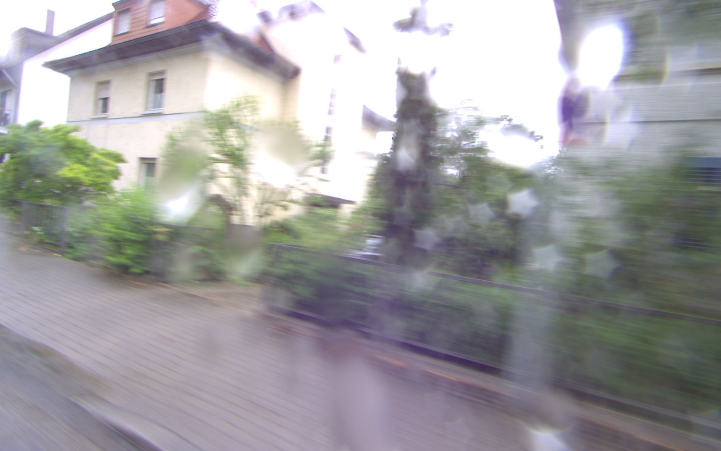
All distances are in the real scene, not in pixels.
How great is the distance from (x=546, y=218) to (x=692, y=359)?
1576 millimetres

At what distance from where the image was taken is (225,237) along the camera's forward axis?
8.94 m

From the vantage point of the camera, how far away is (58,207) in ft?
34.4

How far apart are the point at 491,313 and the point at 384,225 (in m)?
2.17

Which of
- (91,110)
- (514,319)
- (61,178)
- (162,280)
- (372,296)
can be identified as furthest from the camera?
(91,110)

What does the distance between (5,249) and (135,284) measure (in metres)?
5.21

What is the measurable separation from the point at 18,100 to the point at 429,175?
25335 mm

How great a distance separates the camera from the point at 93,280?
715 cm

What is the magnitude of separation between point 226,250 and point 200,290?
1.45 meters

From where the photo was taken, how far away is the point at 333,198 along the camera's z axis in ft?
55.3

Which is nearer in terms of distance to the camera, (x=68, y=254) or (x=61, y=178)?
(x=68, y=254)

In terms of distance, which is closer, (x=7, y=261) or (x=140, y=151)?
(x=7, y=261)

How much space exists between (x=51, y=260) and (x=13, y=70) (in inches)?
731

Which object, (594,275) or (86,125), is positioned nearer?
(594,275)

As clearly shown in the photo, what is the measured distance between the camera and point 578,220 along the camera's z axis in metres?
7.08

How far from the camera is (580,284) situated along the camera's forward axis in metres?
6.62

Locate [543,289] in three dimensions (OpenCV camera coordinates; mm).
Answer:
(1583, 532, 3494)

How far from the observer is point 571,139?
3.45 m

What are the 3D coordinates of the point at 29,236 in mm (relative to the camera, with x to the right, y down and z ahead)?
(-7780, 256, 9834)

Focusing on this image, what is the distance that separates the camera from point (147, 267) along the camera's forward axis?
7181 mm

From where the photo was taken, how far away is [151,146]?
1429 centimetres

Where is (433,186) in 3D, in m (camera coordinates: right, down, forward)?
(1.02, -0.52, 5.71)

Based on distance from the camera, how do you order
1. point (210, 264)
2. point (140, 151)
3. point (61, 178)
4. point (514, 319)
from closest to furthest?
point (514, 319) < point (210, 264) < point (61, 178) < point (140, 151)
